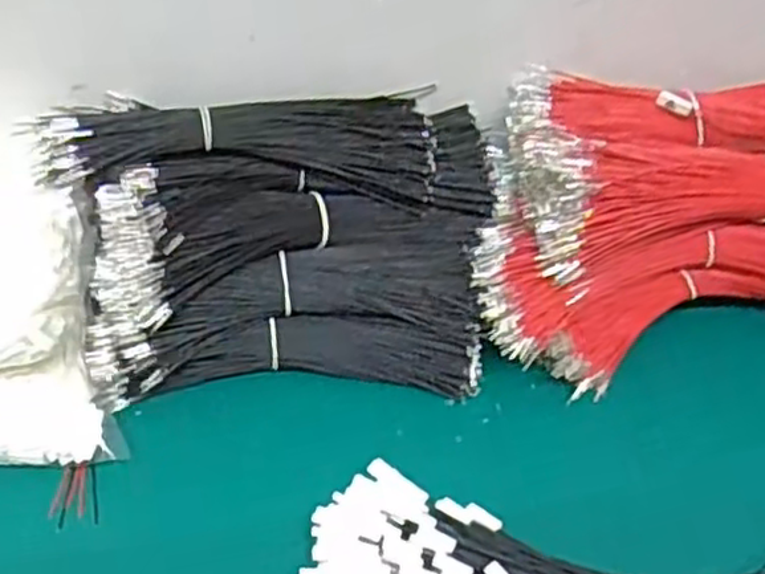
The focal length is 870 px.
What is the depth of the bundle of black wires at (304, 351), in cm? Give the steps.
Edges: (149, 359), (478, 356)
Physical size ≈ 19.3 cm
Size in pixels = √((478 − 149)² + (359 − 356)²) = 329 px
Depth = focal length × physical size / size in pixels = 870 × 19.3 / 329 = 51.0 cm
